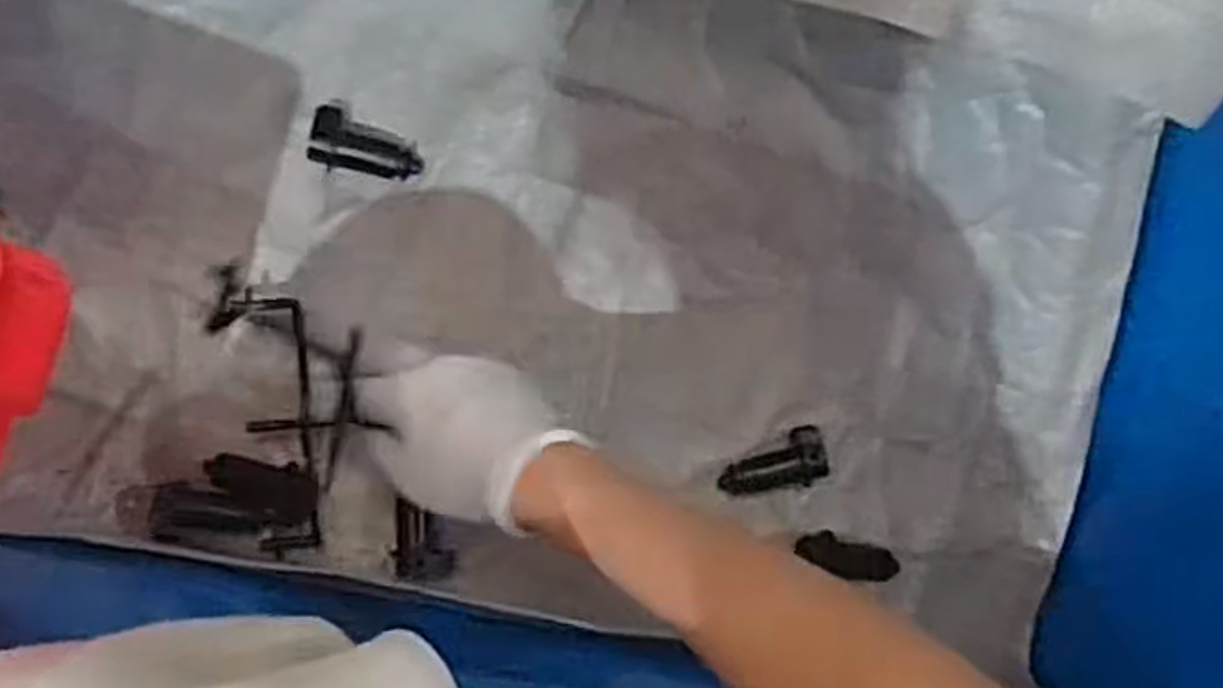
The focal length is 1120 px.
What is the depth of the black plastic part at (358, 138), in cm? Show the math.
Endpoints: (312, 114), (421, 175)
Physical span ≈ 7.1 cm
Span in pixels = √((421 − 312)² + (175 − 114)²) = 125 px
Depth = focal length × physical span / span in pixels = 1120 × 7.1 / 125 = 63.6 cm
